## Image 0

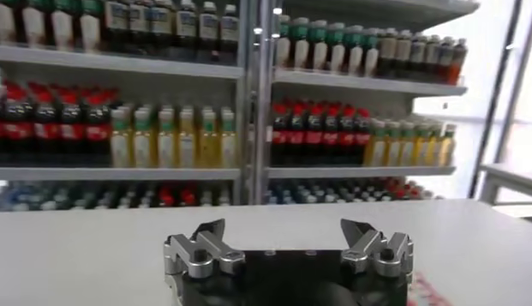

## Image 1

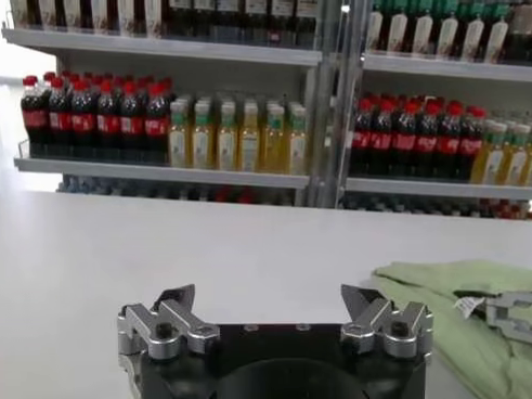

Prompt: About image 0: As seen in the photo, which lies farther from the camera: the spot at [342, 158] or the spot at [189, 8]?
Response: The spot at [342, 158]

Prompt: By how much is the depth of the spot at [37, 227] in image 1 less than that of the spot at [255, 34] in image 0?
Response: 40.5 cm

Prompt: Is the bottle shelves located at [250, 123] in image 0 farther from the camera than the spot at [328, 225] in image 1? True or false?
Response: True

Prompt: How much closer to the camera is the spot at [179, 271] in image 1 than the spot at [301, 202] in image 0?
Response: 75.8 cm

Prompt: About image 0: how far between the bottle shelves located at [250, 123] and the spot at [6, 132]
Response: 74.2 cm

